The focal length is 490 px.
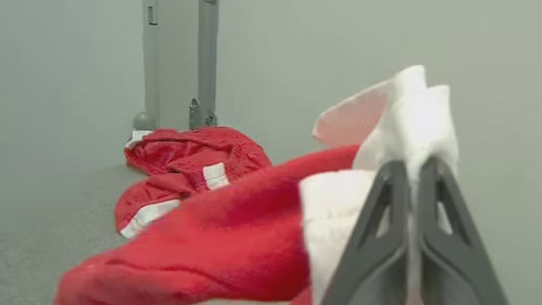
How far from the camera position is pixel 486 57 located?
598 mm

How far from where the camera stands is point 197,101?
3.767 feet

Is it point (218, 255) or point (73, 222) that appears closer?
point (218, 255)

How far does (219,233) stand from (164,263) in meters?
0.016

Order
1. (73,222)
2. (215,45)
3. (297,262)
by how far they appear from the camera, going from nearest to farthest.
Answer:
(297,262), (73,222), (215,45)

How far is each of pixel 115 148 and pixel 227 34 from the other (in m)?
0.321

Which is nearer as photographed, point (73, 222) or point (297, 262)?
point (297, 262)

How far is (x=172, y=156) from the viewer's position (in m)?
0.540

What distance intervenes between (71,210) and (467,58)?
491 mm

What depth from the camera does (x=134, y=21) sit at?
39.55 inches

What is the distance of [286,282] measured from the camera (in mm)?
133

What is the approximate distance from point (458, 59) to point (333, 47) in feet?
0.780

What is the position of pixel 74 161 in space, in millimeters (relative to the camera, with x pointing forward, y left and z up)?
(1040, 362, -16)

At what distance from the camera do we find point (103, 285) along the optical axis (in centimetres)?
14.7

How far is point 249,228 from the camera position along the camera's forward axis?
142mm

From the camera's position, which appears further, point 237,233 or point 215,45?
point 215,45

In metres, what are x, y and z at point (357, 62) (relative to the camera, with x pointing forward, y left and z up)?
(0.775, -0.139, 0.146)

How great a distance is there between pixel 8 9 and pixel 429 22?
66.3 centimetres

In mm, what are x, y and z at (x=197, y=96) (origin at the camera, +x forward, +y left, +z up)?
(1151, 156, 124)

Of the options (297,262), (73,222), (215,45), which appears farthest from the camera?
(215,45)

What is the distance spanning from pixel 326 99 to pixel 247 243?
72.0 centimetres

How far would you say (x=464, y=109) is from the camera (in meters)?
0.638

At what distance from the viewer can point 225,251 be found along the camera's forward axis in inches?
5.47
